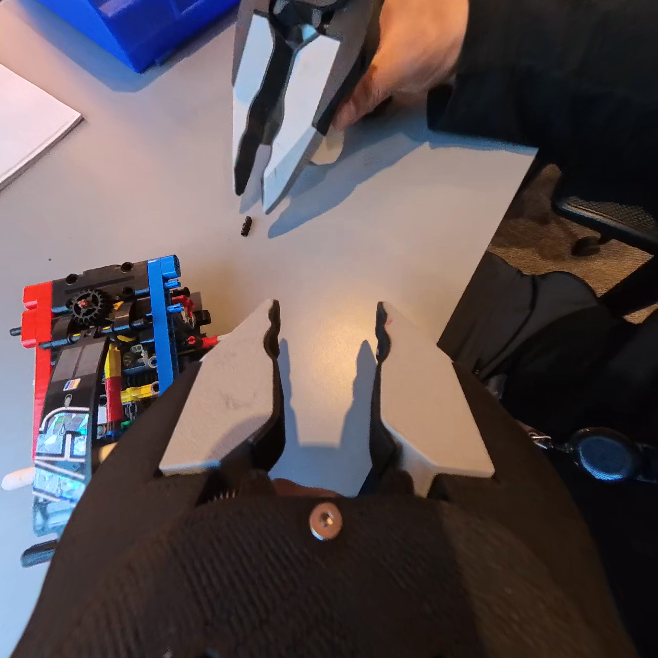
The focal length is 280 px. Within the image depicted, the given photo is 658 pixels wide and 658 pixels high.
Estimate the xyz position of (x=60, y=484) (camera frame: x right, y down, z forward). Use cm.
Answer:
(-11.3, 6.6, 11.6)

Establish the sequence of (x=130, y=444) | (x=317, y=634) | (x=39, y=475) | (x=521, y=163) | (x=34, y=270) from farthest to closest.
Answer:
1. (x=521, y=163)
2. (x=34, y=270)
3. (x=39, y=475)
4. (x=130, y=444)
5. (x=317, y=634)

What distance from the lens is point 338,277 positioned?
215 mm

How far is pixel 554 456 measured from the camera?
0.193 metres

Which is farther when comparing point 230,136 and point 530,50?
point 230,136

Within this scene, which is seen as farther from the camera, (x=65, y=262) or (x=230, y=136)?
(x=230, y=136)

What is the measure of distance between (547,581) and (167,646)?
0.057 m

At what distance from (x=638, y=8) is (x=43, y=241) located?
17.58 inches

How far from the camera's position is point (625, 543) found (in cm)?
15.5

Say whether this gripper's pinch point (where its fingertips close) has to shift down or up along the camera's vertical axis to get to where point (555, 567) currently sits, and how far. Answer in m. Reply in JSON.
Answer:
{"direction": "down", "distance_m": 0.056}

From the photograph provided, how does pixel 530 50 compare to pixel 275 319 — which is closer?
pixel 275 319

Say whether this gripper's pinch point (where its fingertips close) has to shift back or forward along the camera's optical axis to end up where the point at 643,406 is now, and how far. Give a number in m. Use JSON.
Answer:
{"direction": "forward", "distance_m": 0.030}

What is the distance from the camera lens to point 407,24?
0.569ft

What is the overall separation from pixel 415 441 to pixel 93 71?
0.435m

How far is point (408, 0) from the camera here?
0.560ft

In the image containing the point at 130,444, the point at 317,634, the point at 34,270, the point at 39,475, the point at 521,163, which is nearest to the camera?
the point at 317,634

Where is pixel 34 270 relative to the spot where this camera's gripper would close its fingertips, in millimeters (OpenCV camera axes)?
(-234, -31, 67)

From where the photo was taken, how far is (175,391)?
0.081 metres

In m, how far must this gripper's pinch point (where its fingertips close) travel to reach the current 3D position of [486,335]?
0.229

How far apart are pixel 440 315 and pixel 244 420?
173 millimetres

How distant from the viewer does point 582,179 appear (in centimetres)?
25.5

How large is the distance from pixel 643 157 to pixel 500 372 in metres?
0.202

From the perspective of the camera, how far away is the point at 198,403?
0.253 feet

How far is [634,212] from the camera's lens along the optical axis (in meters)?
0.255

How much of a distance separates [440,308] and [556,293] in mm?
195

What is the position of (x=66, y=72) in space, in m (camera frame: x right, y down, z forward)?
(-0.262, -0.256, 0.275)

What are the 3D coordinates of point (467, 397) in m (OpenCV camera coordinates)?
(0.040, 0.020, 0.079)
